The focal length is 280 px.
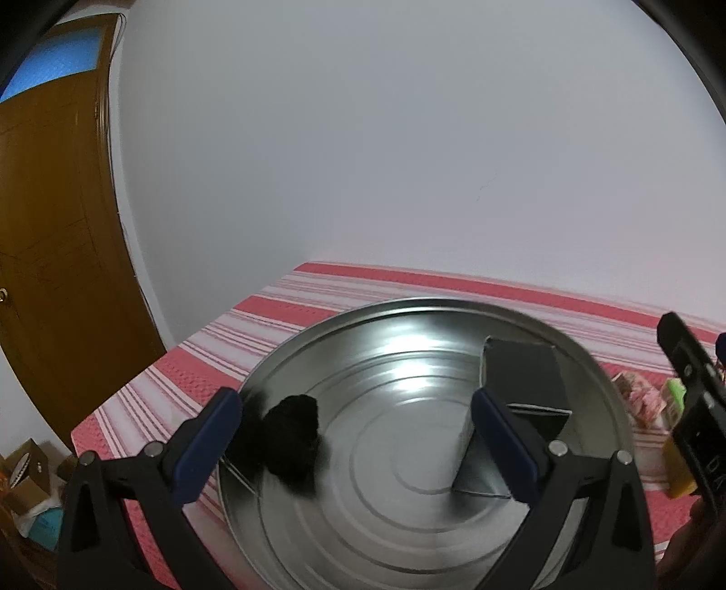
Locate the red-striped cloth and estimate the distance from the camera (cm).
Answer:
(281, 317), 38.0 cm

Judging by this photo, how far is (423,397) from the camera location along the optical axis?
22.3cm

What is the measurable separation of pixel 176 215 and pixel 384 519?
93.9 centimetres

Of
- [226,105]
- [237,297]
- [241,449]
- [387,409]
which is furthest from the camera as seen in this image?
[237,297]

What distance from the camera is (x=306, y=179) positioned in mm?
499

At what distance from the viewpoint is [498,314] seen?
0.231 m

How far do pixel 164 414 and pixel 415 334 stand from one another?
0.867 ft

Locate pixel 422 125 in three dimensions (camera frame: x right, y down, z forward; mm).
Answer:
(106, -299, 367)

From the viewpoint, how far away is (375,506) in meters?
0.145

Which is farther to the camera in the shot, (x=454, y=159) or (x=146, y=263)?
(x=146, y=263)

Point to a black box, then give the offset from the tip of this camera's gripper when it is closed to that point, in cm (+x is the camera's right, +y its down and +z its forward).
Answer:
(521, 381), offset (8.7, 0.2, -0.5)

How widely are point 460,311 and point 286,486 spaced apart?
0.207 meters

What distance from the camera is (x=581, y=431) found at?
147 millimetres

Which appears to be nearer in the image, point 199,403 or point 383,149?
point 199,403

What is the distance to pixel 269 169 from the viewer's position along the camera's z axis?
20.39 inches

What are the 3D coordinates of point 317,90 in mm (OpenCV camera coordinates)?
(-73, -411, 394)

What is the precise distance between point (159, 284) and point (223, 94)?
2.754 feet

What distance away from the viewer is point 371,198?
18.50 inches

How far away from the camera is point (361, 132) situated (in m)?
0.412
